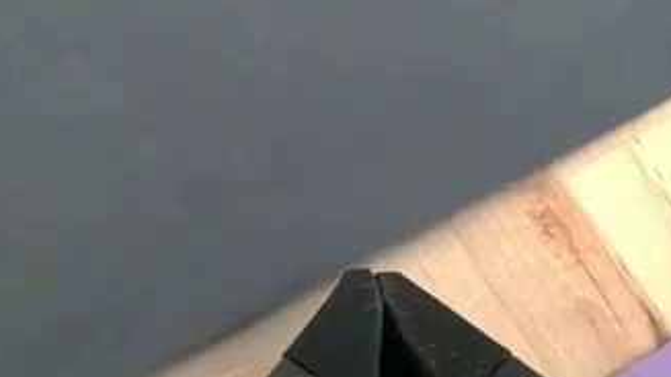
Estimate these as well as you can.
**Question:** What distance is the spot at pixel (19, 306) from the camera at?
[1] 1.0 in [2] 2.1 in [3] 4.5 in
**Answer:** [3] 4.5 in

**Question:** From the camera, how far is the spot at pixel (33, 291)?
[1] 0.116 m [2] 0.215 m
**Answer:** [1] 0.116 m

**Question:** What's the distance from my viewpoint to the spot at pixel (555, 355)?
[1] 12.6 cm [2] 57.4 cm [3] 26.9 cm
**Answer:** [1] 12.6 cm

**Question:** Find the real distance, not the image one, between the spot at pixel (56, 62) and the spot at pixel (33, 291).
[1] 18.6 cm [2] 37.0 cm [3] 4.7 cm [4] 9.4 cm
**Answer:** [3] 4.7 cm

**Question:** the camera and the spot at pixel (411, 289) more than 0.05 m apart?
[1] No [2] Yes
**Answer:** [2] Yes

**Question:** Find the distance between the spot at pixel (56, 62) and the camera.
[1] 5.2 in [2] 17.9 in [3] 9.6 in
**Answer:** [1] 5.2 in

